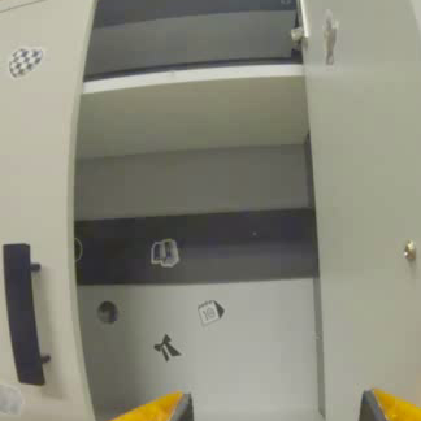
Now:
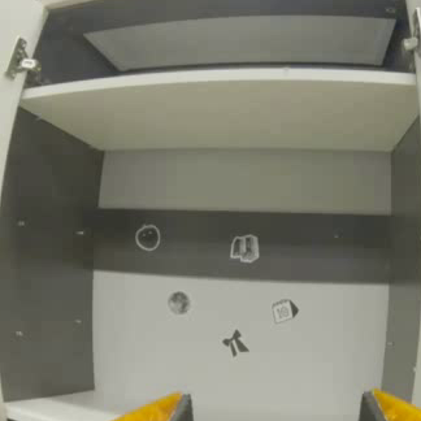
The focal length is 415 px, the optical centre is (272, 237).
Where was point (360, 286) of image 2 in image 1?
[283, 282]
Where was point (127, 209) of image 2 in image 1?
hidden
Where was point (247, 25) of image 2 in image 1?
[146, 29]
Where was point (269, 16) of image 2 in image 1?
[166, 19]
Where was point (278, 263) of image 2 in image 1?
[200, 264]
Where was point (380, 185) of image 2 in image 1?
[295, 178]
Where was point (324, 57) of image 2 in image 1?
[229, 55]
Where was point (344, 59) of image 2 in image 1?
[246, 54]
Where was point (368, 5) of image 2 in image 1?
out of view
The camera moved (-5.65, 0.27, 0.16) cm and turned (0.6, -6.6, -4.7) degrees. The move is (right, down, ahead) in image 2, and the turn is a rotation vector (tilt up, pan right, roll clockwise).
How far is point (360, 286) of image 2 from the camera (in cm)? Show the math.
Same point in image 1: (283, 282)
Lens distortion: too large to triangulate
Estimated depth ≈ 68.0 cm
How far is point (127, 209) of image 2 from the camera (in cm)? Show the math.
Same point in image 1: hidden, so can't triangulate
Estimated depth ≈ 71.5 cm
